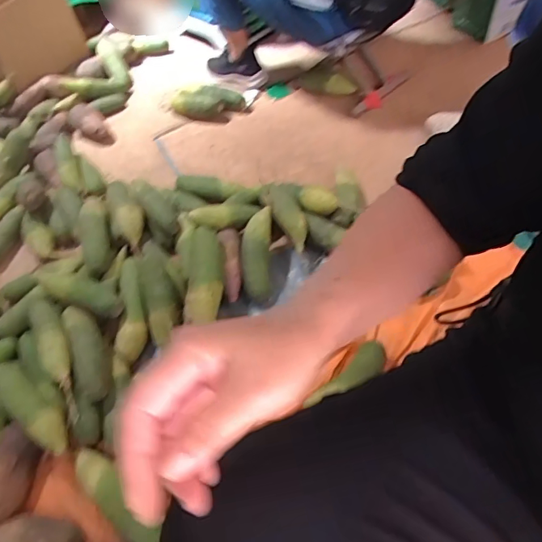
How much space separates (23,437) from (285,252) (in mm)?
592

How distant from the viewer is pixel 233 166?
1.165 meters

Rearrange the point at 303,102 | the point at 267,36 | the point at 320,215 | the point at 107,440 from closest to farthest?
the point at 107,440 < the point at 320,215 < the point at 303,102 < the point at 267,36

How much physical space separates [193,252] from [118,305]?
170mm

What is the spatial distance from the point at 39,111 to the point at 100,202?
0.468 m

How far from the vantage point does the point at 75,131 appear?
1301 mm

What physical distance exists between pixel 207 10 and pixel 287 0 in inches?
21.68

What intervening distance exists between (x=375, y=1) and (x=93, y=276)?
87.3cm

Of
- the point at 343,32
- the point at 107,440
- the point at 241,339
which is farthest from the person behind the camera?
the point at 343,32

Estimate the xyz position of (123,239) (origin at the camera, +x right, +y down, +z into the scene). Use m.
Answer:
(-0.319, -0.068, 0.973)

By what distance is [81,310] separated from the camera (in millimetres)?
845

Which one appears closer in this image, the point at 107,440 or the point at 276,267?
the point at 107,440

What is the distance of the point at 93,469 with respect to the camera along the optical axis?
70.3 centimetres

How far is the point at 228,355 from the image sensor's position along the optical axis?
0.763ft

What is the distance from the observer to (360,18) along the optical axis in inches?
40.67

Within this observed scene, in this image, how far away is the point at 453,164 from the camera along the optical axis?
0.323m

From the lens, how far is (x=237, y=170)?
45.74 inches

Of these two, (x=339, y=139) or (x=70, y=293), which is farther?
(x=339, y=139)

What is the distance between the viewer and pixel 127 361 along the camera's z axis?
2.746ft

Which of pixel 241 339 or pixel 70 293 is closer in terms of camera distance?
pixel 241 339

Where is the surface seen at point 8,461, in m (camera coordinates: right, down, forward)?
(-0.419, 0.303, 0.721)

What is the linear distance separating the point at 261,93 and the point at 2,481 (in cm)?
114.6

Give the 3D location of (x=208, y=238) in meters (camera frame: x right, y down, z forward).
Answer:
(-0.126, -0.065, 0.905)
